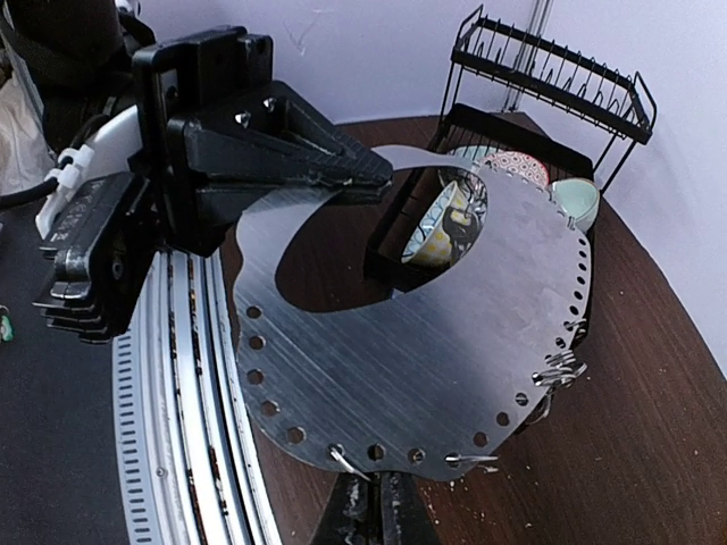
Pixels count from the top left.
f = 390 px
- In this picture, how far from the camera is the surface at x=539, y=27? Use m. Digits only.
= 0.685
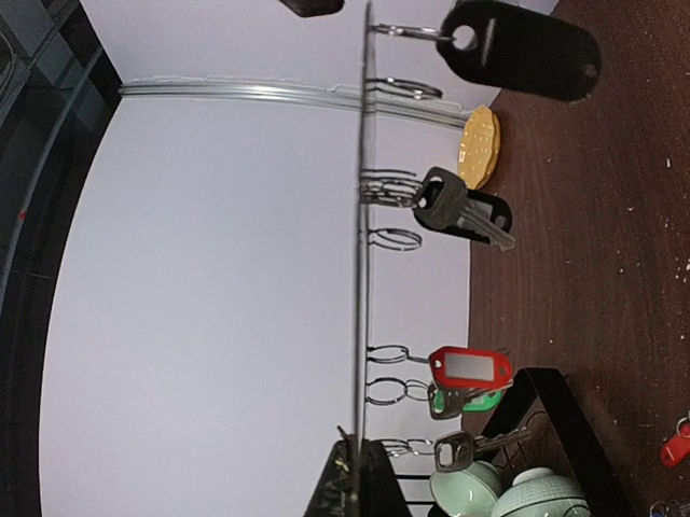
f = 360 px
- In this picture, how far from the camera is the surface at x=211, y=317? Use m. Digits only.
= 0.680
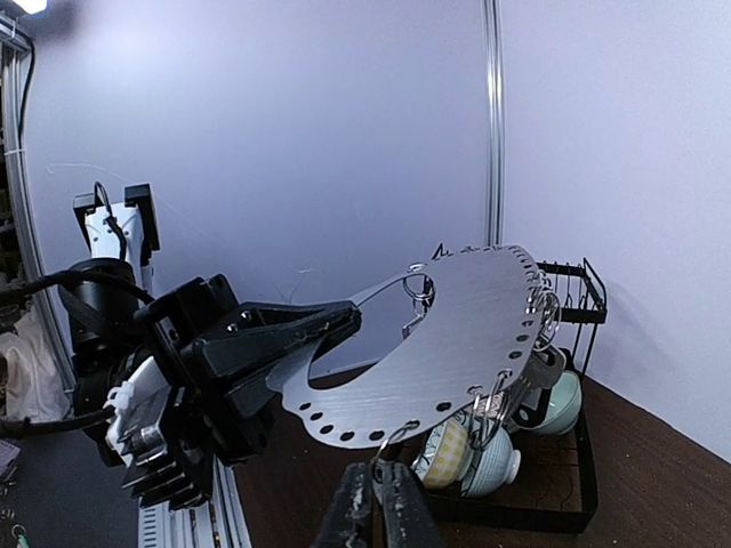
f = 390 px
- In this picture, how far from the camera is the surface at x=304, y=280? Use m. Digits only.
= 0.786
